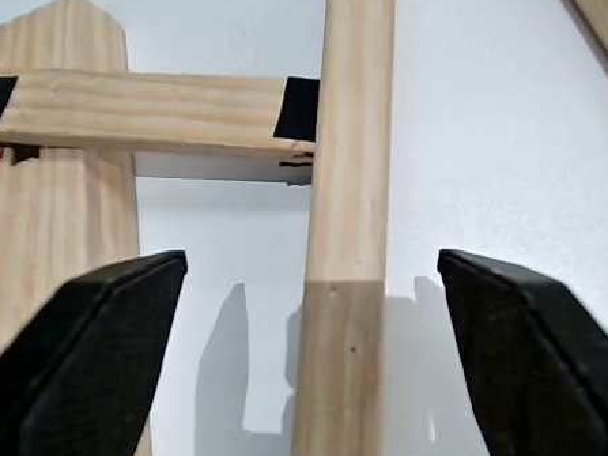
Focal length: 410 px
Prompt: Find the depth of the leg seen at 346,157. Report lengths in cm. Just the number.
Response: 11.3

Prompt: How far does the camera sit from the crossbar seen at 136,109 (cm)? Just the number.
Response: 13.5

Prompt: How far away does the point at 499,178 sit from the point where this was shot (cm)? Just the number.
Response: 12.8

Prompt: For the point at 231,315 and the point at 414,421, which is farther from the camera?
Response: point at 231,315

